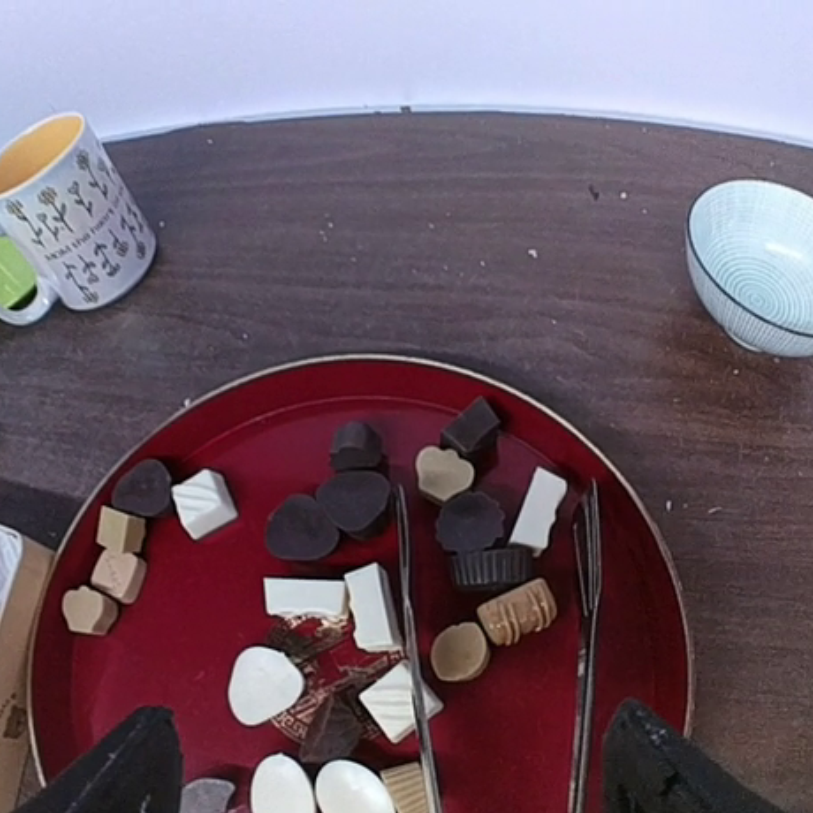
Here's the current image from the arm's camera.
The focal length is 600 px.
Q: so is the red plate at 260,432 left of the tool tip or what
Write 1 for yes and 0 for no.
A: 1
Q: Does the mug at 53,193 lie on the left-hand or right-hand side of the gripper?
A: Pretty sure it's left.
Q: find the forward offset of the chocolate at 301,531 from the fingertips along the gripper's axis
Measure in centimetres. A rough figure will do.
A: Around 16 centimetres forward.
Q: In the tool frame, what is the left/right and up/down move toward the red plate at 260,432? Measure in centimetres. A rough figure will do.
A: Move 6 centimetres left and 5 centimetres down.
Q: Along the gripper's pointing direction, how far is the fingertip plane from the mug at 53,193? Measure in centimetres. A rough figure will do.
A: Around 27 centimetres forward.
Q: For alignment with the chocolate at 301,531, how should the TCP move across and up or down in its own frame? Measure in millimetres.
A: Shift 36 millimetres left and 64 millimetres down.
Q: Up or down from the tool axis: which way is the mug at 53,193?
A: The gripper should go up.
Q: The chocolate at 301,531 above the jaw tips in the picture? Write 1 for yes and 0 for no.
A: 1.
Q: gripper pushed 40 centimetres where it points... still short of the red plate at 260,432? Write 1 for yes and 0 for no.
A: 0
